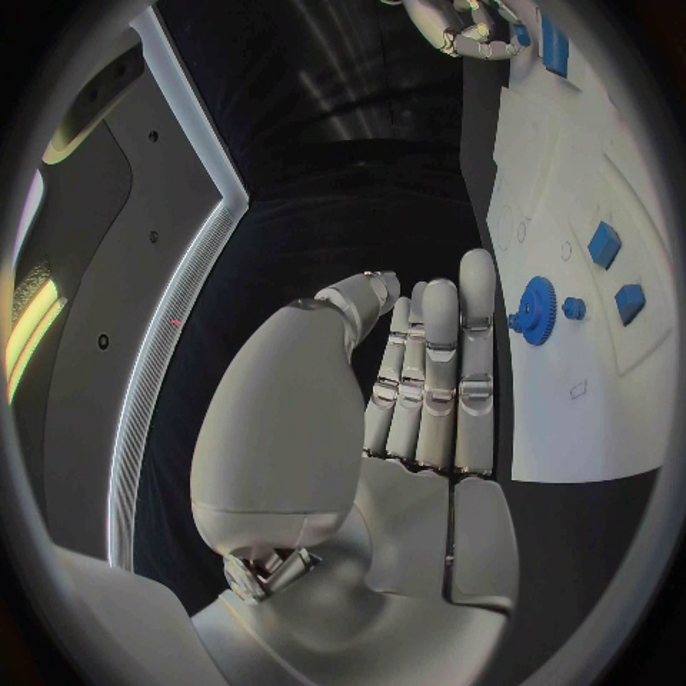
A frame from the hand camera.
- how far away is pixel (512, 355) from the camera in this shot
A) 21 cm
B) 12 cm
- A) 21 cm
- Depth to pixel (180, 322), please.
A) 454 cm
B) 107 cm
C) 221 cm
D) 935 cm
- B) 107 cm
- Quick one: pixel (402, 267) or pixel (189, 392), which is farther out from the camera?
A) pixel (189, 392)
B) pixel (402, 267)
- A) pixel (189, 392)
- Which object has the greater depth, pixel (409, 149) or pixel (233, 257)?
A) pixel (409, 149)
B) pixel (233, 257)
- B) pixel (233, 257)
